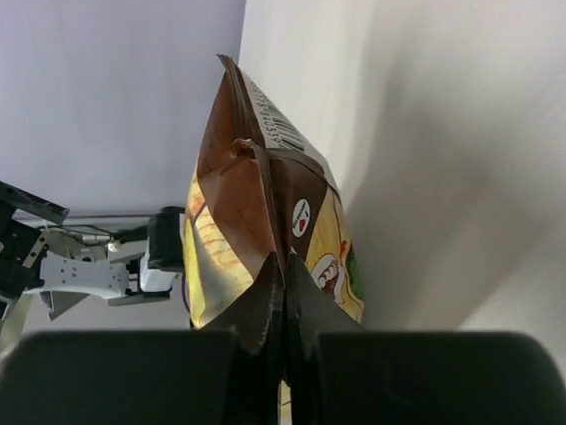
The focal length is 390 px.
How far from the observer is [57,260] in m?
0.641

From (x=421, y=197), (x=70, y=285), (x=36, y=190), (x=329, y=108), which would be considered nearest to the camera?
(x=421, y=197)

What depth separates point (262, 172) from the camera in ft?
0.462

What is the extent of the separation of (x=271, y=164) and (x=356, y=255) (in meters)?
0.135

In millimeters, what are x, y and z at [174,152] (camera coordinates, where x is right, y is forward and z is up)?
(-232, 837, 128)

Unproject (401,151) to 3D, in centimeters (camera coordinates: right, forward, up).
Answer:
(6.4, 21.0, 3.3)

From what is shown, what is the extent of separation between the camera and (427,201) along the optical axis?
0.190m

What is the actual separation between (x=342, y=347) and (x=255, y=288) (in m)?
0.068

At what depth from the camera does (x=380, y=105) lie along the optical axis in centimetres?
22.9

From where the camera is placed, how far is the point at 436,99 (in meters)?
0.182

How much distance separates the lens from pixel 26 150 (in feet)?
2.486

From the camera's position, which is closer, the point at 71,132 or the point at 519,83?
the point at 519,83

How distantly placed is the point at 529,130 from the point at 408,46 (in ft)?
0.300

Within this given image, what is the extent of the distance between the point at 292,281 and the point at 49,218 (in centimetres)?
43.3

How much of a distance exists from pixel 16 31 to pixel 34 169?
28.2cm

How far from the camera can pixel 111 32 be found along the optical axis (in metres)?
0.636

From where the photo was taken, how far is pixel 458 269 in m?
0.170

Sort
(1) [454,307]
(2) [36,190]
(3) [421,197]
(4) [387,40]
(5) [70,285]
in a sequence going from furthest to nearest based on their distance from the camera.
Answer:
(2) [36,190], (5) [70,285], (4) [387,40], (3) [421,197], (1) [454,307]

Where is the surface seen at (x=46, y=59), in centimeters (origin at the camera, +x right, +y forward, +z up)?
(-39.2, 64.5, 25.3)

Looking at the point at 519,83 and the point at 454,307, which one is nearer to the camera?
the point at 519,83

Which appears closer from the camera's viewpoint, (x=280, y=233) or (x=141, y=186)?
(x=280, y=233)

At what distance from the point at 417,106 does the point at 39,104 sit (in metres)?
0.725

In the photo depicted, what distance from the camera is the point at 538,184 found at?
132mm
